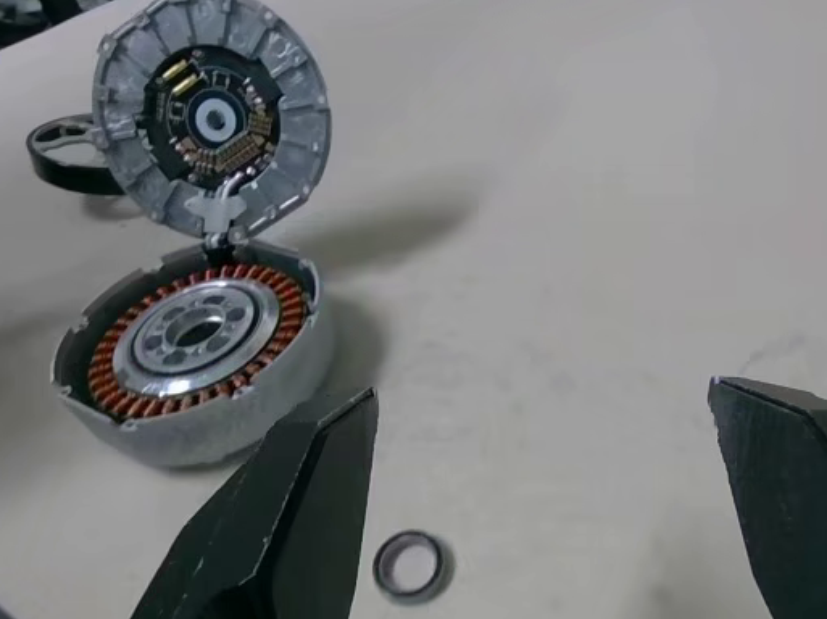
Planning a pinch grasp on the lid: how wide is it?
A. 0.090m
B. 0.136m
A.
